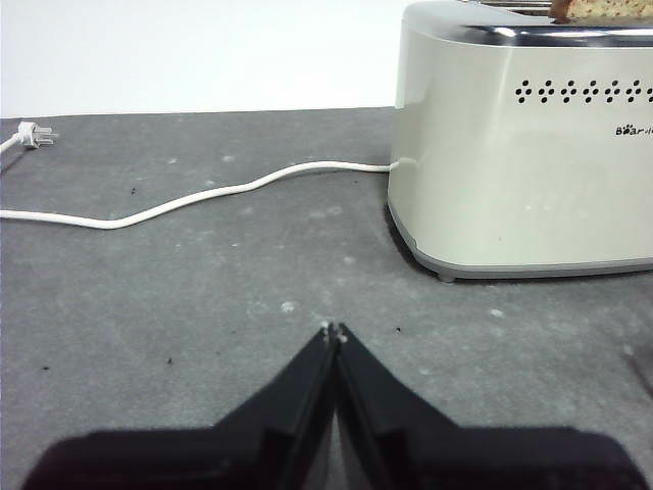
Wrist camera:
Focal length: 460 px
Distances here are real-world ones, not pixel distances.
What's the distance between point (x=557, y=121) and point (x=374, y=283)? about 6.4 inches
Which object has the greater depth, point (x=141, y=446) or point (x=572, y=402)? point (x=572, y=402)
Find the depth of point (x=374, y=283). about 13.9 inches
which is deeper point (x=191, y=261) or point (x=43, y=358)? point (x=191, y=261)
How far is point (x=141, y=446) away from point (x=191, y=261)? about 13.2 inches
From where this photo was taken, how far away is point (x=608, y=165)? about 11.7 inches
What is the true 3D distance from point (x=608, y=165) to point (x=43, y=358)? about 14.7 inches
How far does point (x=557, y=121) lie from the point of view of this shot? about 10.9 inches
